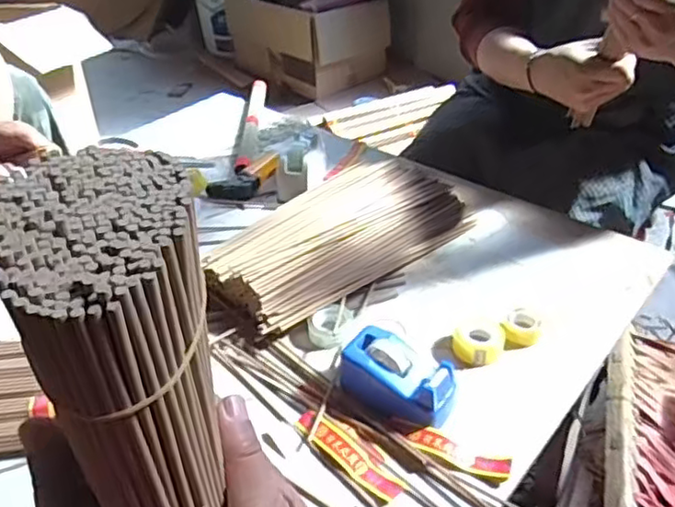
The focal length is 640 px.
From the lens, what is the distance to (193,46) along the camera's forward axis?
2.528 meters

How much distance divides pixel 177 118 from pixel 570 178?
25.26 inches

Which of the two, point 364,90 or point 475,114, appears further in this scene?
point 364,90

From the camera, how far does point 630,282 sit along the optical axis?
2.293ft

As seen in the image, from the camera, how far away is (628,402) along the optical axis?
2.348 ft

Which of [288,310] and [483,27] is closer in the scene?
[288,310]

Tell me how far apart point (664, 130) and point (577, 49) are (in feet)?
1.015

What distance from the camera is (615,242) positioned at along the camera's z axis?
757 millimetres

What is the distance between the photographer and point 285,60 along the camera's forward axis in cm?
215.3

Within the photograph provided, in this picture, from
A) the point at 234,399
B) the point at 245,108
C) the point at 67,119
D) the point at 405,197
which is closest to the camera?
the point at 234,399

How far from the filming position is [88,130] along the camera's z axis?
1.737 m

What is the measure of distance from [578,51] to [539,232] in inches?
8.52

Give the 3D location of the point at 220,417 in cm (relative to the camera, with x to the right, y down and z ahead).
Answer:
(-5.1, 7.0, 27.8)

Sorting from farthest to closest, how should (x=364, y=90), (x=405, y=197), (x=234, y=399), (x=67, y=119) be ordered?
(x=364, y=90), (x=67, y=119), (x=405, y=197), (x=234, y=399)

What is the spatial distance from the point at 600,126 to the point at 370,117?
586 mm

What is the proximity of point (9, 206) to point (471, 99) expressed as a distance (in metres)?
0.903

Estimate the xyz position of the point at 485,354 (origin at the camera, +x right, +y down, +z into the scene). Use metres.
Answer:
(0.140, 0.096, 0.613)

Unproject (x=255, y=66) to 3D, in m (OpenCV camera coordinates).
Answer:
(-0.291, -0.661, 2.264)

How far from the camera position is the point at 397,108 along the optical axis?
139.4cm

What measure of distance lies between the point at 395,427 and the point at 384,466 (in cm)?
3.8

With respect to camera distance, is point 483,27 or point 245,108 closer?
point 483,27

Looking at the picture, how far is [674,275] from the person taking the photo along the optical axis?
1325 mm

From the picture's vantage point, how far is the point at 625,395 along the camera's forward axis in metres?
0.723
